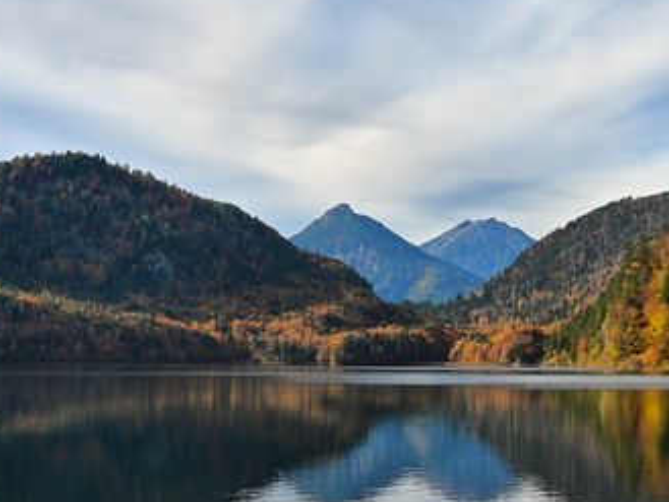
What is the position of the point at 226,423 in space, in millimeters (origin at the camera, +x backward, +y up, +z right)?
(-62865, -10413, -6571)

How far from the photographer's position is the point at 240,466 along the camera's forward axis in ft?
133

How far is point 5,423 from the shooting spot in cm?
5734

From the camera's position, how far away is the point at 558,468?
135ft

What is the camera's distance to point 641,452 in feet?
152

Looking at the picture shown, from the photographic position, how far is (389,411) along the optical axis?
73.1m

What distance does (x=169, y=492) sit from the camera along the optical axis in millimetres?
32506

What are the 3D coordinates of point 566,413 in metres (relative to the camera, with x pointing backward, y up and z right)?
(-70.35, -10.41, 13.99)

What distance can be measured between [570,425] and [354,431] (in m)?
12.2

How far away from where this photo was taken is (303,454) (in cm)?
4532

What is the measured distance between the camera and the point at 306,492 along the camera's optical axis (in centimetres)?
3331

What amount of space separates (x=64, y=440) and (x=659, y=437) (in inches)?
1088

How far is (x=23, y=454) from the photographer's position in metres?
42.1

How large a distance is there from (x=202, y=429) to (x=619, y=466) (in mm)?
23882

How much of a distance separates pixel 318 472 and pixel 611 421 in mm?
28607

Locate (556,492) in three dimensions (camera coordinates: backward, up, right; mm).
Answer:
(-34669, -7632, 6650)
